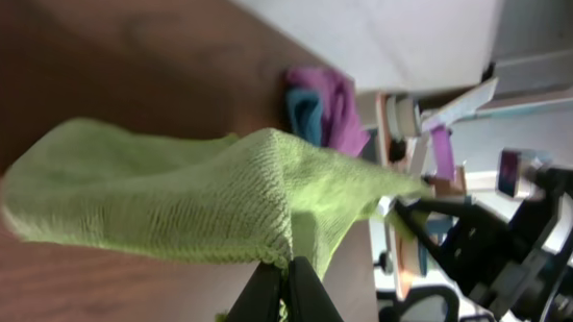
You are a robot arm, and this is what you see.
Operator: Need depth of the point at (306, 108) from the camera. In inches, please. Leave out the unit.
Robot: 22.8
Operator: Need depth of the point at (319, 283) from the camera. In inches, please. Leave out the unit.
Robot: 3.0
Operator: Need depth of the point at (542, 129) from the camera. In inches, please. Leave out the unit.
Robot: 98.6
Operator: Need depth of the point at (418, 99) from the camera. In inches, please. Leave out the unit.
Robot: 60.1
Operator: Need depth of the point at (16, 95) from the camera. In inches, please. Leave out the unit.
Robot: 9.0
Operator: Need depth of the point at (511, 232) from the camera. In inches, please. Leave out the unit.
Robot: 10.7
